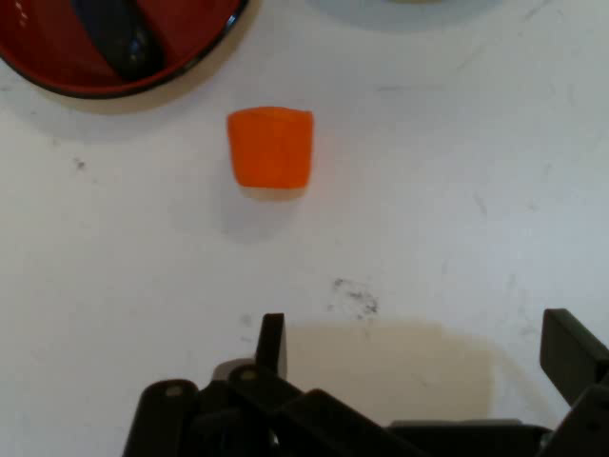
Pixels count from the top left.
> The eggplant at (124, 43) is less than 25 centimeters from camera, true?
no
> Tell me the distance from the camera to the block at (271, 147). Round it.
37 centimeters
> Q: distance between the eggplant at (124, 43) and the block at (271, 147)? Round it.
13 centimeters
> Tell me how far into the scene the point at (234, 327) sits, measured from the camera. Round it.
41 centimeters
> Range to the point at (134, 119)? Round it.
44 centimeters
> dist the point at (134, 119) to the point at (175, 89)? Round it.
4 centimeters
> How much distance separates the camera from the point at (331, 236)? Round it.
40 centimeters
